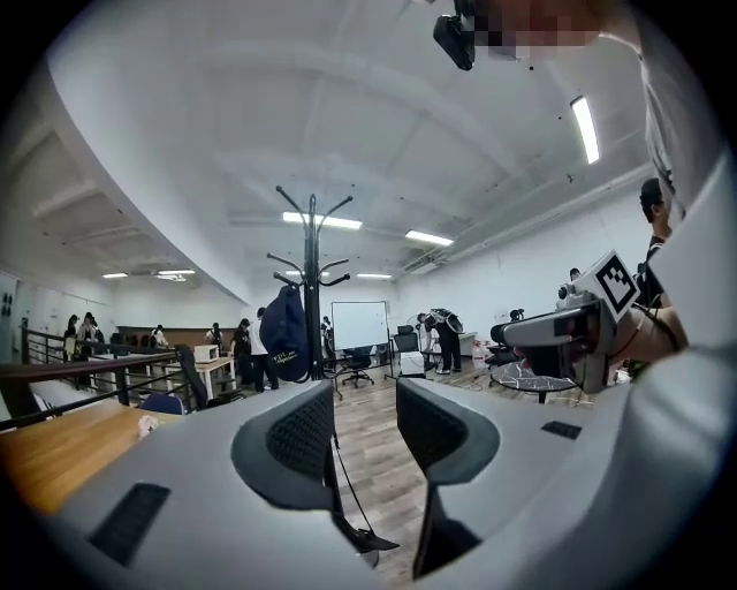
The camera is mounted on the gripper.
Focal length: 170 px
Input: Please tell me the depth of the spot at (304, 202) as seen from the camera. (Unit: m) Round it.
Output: 3.0
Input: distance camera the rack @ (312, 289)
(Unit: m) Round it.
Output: 0.6
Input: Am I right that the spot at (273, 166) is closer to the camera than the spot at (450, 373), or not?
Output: yes
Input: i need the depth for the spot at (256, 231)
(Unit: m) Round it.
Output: 3.4
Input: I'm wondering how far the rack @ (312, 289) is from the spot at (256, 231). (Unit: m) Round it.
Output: 3.9
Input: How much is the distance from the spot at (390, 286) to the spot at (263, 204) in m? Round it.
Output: 5.4
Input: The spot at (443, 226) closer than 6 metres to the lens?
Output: yes
